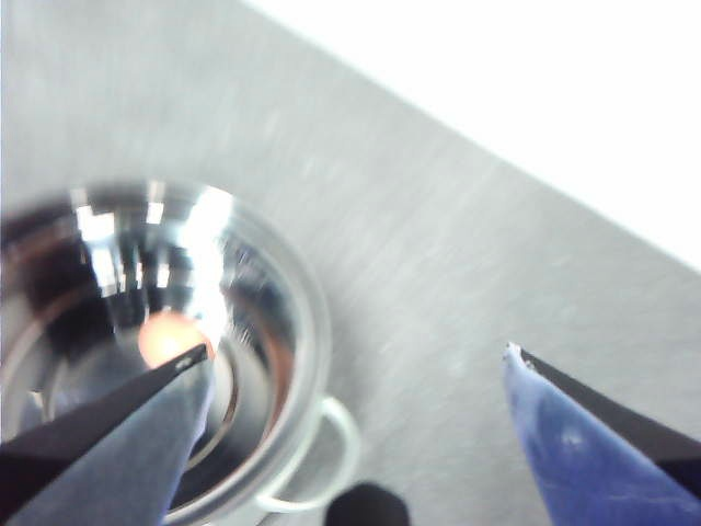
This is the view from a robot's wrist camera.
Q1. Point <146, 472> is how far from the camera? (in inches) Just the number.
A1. 3

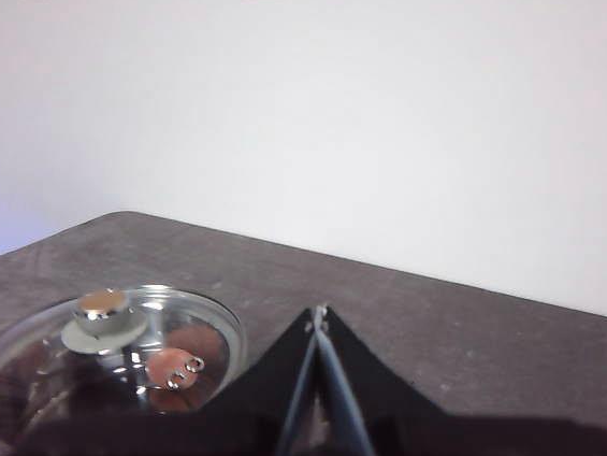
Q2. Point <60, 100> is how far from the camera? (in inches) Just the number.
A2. 43

